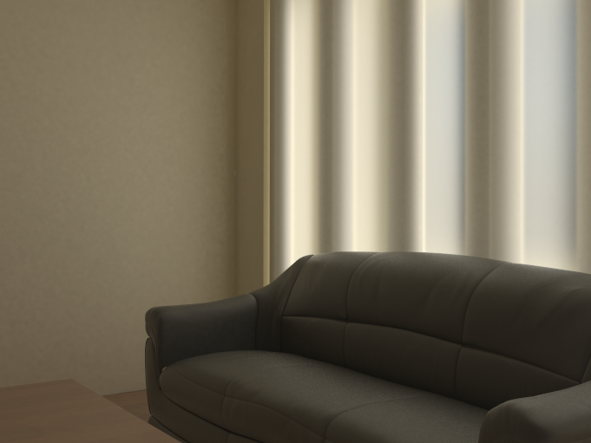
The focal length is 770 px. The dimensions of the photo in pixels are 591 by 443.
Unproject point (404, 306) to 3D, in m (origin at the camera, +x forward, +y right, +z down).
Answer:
(3.05, 0.43, 0.34)

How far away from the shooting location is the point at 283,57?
4518mm

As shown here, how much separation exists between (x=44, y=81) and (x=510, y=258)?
2.75 meters

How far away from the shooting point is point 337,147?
4.10m

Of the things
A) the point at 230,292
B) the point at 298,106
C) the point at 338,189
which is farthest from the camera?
the point at 230,292

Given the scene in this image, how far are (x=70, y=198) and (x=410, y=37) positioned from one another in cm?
214

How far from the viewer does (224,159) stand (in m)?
4.99

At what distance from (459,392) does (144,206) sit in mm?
2533

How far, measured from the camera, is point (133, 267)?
15.3 feet

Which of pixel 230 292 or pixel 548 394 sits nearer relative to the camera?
pixel 548 394

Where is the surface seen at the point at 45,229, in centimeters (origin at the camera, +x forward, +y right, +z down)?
(436, -141, 4)

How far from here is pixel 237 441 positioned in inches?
116

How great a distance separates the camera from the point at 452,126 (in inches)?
134

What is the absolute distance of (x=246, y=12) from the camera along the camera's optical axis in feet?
16.1

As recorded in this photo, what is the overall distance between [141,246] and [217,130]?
0.90 meters

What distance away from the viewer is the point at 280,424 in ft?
8.72

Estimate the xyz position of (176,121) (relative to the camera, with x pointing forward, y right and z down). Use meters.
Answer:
(4.79, -0.74, -0.62)

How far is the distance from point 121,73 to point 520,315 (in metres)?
2.93

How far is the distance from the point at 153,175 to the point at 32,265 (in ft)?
2.92

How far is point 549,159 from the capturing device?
9.76ft

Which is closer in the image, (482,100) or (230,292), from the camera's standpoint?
(482,100)

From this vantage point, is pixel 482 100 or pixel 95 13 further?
pixel 95 13

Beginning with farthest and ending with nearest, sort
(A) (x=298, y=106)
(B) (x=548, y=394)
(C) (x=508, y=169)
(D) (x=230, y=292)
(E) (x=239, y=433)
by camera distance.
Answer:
1. (D) (x=230, y=292)
2. (A) (x=298, y=106)
3. (C) (x=508, y=169)
4. (E) (x=239, y=433)
5. (B) (x=548, y=394)
